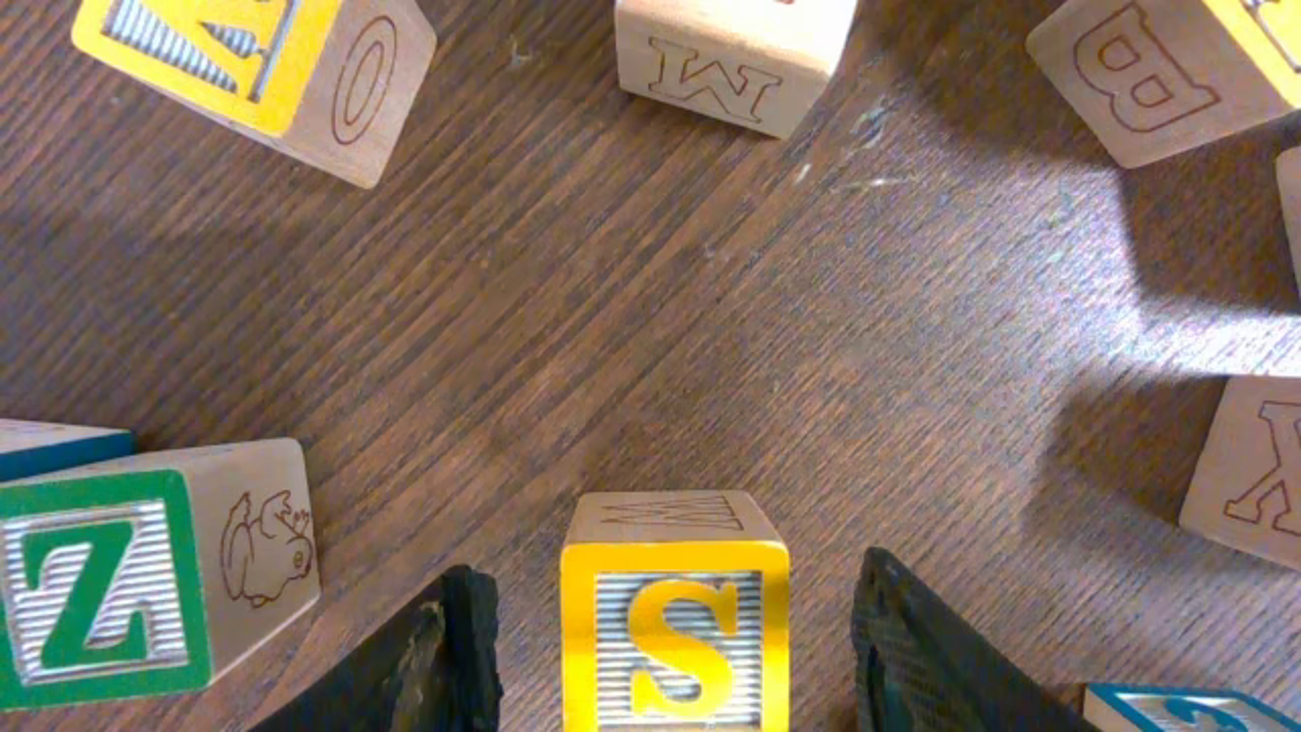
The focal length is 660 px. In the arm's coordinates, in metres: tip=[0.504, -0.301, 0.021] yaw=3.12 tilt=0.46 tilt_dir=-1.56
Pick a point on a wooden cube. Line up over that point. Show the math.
Wooden cube: at (675, 560)
Going straight down, the gripper lands at: (644, 600)
Offset right in the image ≈ 0.005 m
Offset up in the image ≈ 0.008 m
Image right, in the arm's axes = (cos(yaw), sin(yaw)) = (cos(3.12), sin(3.12)) = (-1.000, 0.022)
Image up, in the arm's axes = (-sin(yaw), cos(yaw)) = (-0.022, -1.000)
Move = offset right × image right + offset up × image up = 0.005 × (-1.000, 0.022) + 0.008 × (-0.022, -1.000) = (-0.005, -0.008) m
New position = tip + move = (0.504, -0.301) + (-0.005, -0.008) = (0.499, -0.309) m
Length of the move = √((-0.005)² + (-0.008)²) = 0.009 m
Already lined up (within 0.02 m)? 0.009 < 0.02, so yes
